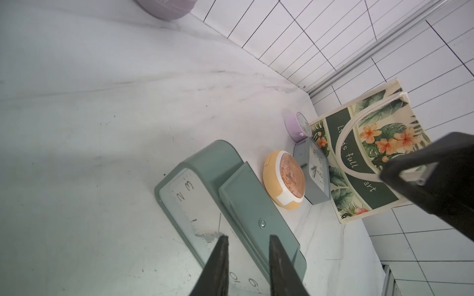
Question: What is the forward (approach-axis) distance from the jaw tips to the alarm clock seen at column 310, row 157?
Answer: 28.5 cm

Question: Is the alarm clock seen at column 310, row 157 on the left or right of the gripper as seen in the photo?
Answer: Right

Question: Fingertips: closer than 70 cm to the canvas bag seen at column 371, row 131? Answer yes or no.
Answer: Yes

